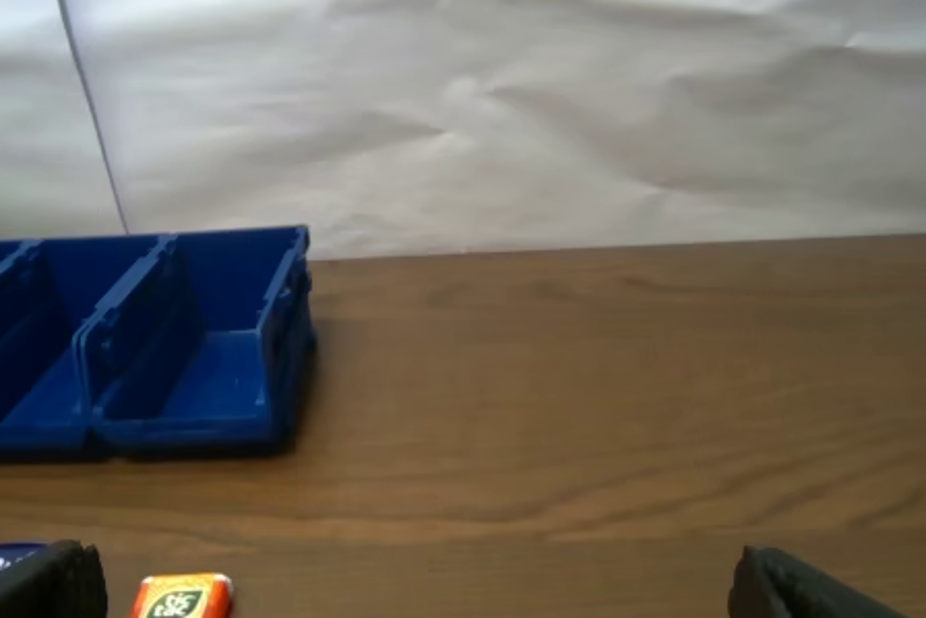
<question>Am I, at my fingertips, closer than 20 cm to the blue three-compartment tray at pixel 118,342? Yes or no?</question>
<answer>No</answer>
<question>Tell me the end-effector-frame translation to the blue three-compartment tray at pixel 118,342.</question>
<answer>17.3 cm to the left, 10.3 cm down, 25.0 cm forward</answer>
